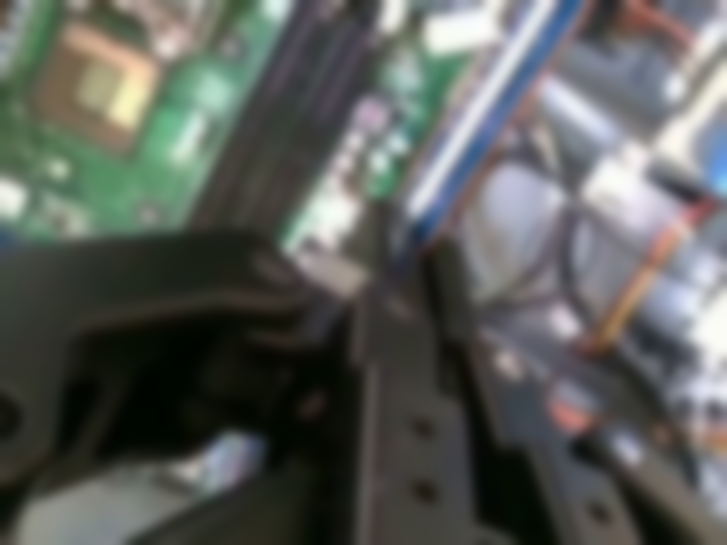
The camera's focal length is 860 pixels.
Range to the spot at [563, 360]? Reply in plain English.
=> Seen from the camera, the spot at [563, 360] lies at a depth of 32.2cm.
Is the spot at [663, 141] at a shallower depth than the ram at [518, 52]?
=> No.
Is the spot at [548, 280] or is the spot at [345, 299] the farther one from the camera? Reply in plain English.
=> In this photo, of the spot at [548, 280] and the spot at [345, 299], the more distant one is the spot at [548, 280].
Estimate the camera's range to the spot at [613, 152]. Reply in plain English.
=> The range from the camera to the spot at [613, 152] is 30.1cm.
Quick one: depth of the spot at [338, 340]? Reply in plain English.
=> Judging by eye, the spot at [338, 340] is 11.5cm from the camera.
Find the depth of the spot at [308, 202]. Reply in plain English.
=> The spot at [308, 202] appears at a camera distance of 34.0cm.
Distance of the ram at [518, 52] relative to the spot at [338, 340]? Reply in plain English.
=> Measured in 3D, the distance from the spot at [338, 340] to the ram at [518, 52] is 7.7cm.
